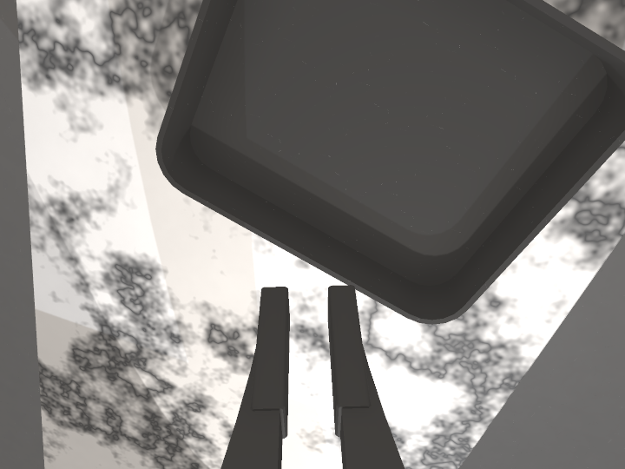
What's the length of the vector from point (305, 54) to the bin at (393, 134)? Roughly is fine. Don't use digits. three inches
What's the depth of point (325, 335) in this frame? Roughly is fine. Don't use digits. seventeen inches
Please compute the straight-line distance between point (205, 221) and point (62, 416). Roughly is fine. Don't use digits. fifteen inches
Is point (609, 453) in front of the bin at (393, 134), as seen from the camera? no
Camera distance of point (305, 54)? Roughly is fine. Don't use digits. thirteen inches
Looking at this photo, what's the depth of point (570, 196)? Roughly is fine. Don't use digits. eleven inches
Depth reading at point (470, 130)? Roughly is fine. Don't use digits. thirteen inches
